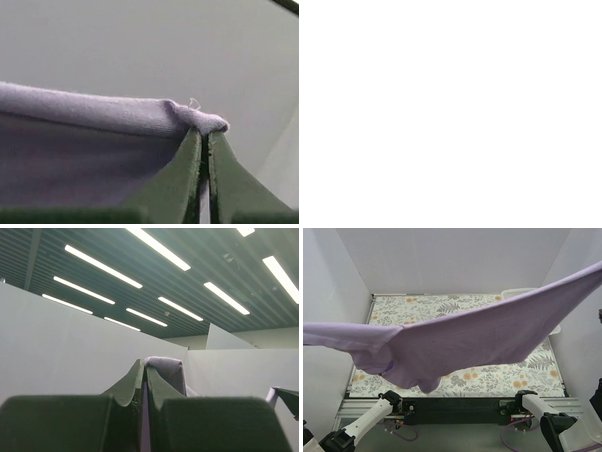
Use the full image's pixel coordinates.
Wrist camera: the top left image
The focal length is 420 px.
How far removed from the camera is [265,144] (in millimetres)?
859

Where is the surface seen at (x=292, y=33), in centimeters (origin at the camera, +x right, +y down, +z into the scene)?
(29.7, -16.4, 82.9)

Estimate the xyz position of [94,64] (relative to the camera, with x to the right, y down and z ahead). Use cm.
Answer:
(-10.6, -9.3, 83.3)

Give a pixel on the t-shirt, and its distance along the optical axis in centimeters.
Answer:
(30, 141), 14.8 centimeters

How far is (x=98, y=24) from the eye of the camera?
82.3 centimetres

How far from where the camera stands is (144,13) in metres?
0.821

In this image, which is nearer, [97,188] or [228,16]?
[97,188]

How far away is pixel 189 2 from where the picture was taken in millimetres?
819

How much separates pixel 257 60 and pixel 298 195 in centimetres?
29.2

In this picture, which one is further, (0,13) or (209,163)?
(0,13)

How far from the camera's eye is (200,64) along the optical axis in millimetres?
836

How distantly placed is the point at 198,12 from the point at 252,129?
10.48 inches

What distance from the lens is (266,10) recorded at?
0.822 metres

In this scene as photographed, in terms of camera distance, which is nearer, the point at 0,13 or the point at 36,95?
the point at 36,95

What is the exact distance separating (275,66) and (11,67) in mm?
523

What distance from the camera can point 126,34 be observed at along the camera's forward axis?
0.826m

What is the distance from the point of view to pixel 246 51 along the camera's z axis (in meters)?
0.833

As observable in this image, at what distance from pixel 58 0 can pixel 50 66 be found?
12.9 centimetres
